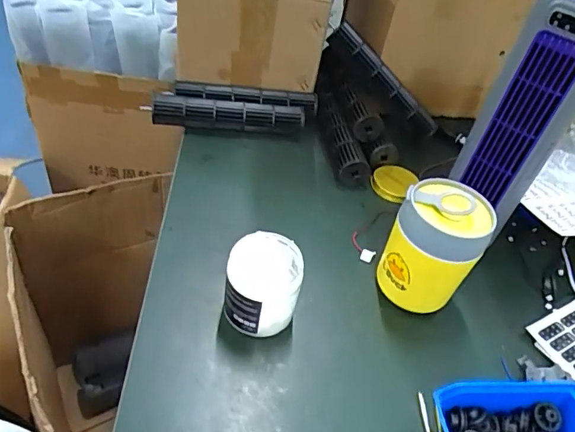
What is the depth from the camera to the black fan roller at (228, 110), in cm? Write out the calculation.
Edge pixels: (152, 108), (304, 123)
True span across the view ≈ 23.4 cm
Span in the image = √((304 − 152)² + (123 − 108)²) = 153 px
Focal length ≈ 470 px
Depth = focal length × true span ÷ span in the image = 470 × 23.4 ÷ 153 = 71.9 cm
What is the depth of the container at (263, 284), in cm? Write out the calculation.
Edge pixels: (263, 231), (263, 337)
True span across the view ≈ 10.8 cm
Span in the image = 337 − 231 = 106 px
Depth = focal length × true span ÷ span in the image = 470 × 10.8 ÷ 106 = 47.9 cm
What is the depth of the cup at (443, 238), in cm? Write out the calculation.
Edge pixels: (464, 184), (405, 310)
True span across the view ≈ 15.1 cm
Span in the image = √((464 − 405)² + (310 − 184)²) = 139 px
Depth = focal length × true span ÷ span in the image = 470 × 15.1 ÷ 139 = 51.1 cm
